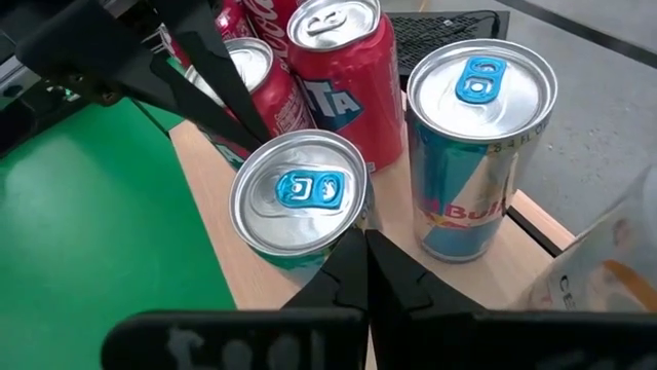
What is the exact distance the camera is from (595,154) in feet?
3.469

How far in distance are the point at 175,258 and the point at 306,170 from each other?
0.864 feet

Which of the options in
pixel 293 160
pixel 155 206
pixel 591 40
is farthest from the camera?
pixel 591 40

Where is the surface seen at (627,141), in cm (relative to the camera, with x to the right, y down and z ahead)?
(94.8, -14.4, 105.4)

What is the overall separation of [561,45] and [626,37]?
0.218 meters

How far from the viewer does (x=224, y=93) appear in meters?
0.139

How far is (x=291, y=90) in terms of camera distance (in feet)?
0.624

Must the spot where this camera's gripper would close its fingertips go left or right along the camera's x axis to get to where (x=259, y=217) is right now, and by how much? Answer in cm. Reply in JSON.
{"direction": "left", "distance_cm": 3.7}

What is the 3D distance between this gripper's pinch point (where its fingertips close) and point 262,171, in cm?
5.0

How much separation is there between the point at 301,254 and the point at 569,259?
95 mm

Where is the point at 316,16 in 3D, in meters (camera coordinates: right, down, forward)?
(-0.009, -0.100, 0.196)

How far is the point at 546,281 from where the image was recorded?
0.452ft

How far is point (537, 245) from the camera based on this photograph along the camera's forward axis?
8.59 inches

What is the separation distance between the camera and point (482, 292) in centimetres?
20.9

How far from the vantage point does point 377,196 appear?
0.861 feet

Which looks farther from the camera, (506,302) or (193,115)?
(506,302)

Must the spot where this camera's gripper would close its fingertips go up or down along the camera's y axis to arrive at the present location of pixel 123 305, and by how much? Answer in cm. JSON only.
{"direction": "down", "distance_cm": 9.7}

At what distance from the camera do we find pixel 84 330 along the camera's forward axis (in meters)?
0.315

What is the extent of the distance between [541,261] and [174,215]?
342 mm

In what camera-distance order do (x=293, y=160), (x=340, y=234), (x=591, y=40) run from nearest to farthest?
(x=340, y=234), (x=293, y=160), (x=591, y=40)

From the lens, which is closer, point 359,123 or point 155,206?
point 359,123

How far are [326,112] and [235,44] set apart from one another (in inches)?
2.67

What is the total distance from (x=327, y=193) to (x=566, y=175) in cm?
119.1

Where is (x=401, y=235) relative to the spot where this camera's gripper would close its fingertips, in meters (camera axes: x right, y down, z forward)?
(0.041, 0.018, 0.133)

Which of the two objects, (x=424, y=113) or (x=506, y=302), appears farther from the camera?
(x=506, y=302)

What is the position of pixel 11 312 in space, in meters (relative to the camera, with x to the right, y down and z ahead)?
(-0.336, 0.133, 0.347)

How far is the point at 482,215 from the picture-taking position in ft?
0.521
